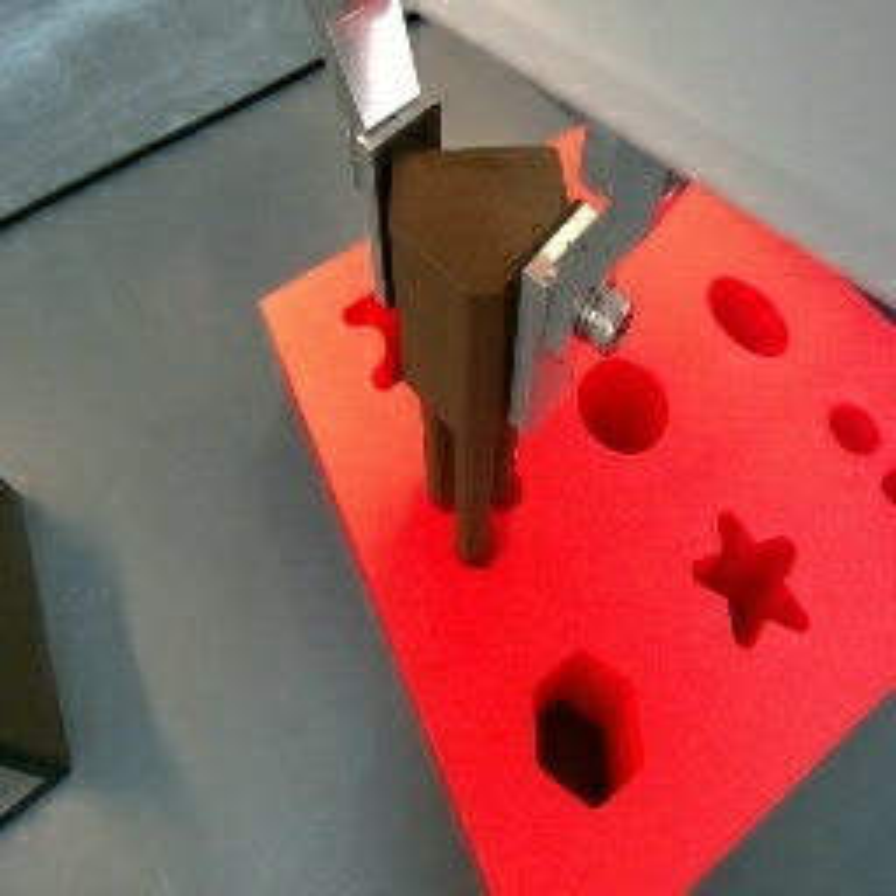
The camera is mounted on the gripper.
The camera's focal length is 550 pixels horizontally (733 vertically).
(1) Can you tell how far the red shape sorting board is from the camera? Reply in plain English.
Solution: Looking through the camera, the red shape sorting board is about 18.3 cm away.
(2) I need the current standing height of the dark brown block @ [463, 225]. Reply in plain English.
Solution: The dark brown block @ [463, 225] rises 14.7 cm from the table.
